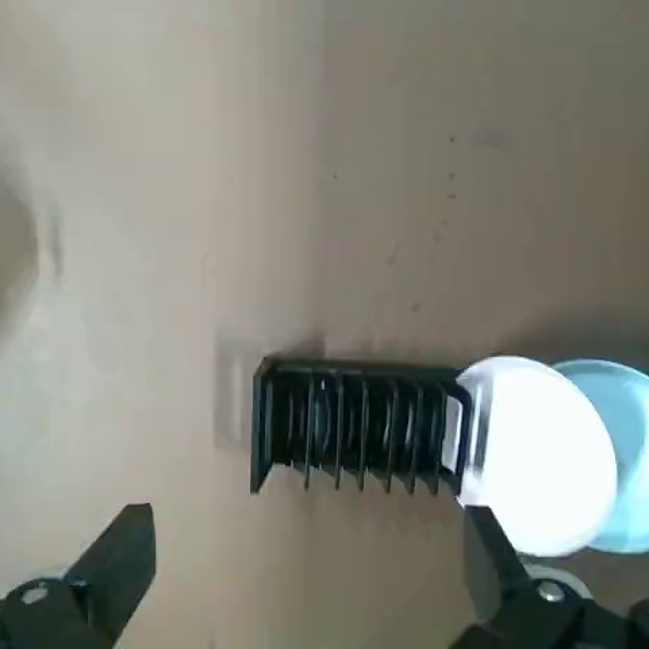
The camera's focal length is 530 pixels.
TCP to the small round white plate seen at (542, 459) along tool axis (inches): 13.5
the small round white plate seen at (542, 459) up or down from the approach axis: down
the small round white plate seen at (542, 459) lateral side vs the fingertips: right
